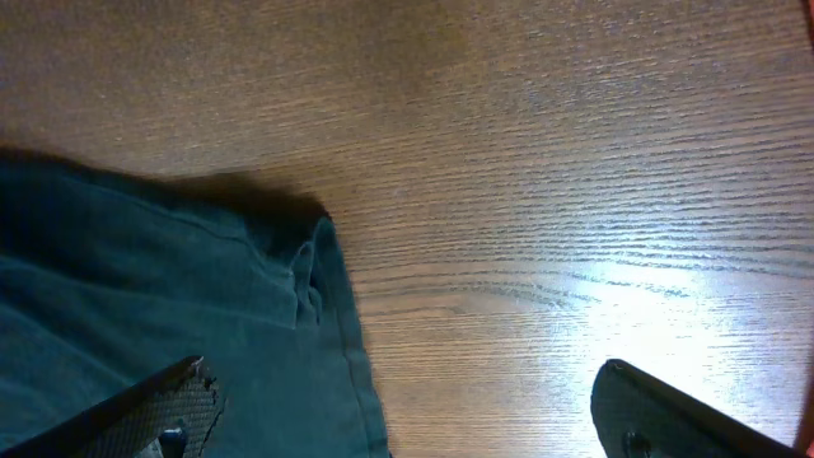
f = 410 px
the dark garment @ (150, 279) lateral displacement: 130 millimetres to the left.
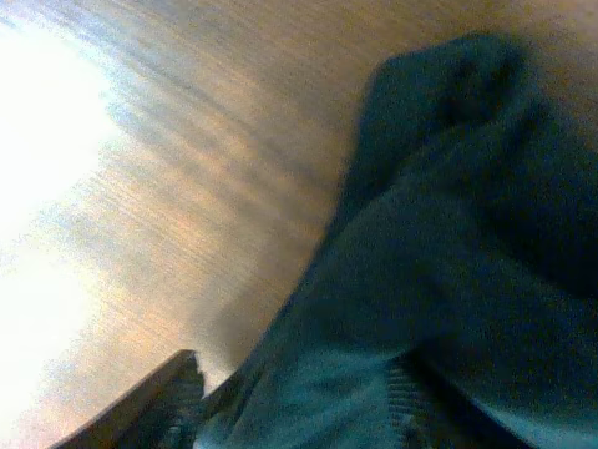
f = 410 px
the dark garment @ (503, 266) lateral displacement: 54 millimetres to the right.
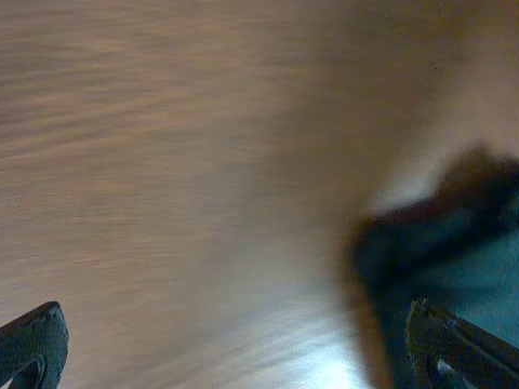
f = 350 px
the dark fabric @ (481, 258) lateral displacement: 165 millimetres to the right.
